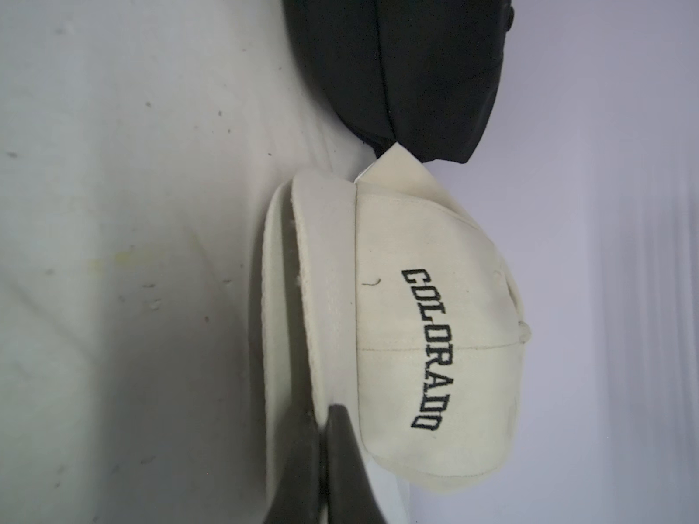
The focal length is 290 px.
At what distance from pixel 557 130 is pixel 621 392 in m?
0.260

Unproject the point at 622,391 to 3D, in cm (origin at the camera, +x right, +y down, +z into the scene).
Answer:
(26.9, 12.0, 32.4)

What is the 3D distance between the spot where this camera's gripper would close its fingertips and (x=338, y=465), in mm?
27

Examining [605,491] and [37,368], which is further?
[605,491]

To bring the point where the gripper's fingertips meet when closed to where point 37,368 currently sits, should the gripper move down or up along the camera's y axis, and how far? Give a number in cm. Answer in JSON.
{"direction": "up", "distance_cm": 2.3}

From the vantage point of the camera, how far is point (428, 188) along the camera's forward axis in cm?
21.3

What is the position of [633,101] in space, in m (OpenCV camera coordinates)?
(0.281, -0.149, 0.320)

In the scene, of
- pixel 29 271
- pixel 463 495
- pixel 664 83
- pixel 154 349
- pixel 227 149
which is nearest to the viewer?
pixel 29 271

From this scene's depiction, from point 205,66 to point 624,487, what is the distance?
0.482m

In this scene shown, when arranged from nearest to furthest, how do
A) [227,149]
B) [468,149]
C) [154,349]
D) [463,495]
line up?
[154,349]
[227,149]
[468,149]
[463,495]

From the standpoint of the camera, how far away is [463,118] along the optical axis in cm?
23.5

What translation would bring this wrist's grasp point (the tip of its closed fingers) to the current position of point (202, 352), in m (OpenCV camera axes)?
(-0.050, -0.015, 0.017)

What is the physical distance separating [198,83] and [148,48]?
0.020 meters

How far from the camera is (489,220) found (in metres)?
0.372

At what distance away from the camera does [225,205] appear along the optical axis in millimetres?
124

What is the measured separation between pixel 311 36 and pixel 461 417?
0.671 ft

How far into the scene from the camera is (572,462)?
1.115ft

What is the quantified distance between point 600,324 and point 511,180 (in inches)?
6.59

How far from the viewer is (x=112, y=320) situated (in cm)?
8.3

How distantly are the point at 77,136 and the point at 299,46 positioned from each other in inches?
5.77

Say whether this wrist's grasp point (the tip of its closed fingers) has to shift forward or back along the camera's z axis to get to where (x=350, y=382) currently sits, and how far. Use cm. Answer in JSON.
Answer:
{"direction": "forward", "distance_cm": 6.3}

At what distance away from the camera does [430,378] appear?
163mm

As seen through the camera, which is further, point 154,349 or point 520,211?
point 520,211

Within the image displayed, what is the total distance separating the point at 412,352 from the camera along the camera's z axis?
16.1 cm

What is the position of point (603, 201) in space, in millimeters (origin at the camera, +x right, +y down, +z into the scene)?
(259, -59, 330)

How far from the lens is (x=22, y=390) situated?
65mm

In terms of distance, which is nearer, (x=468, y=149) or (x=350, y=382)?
(x=350, y=382)
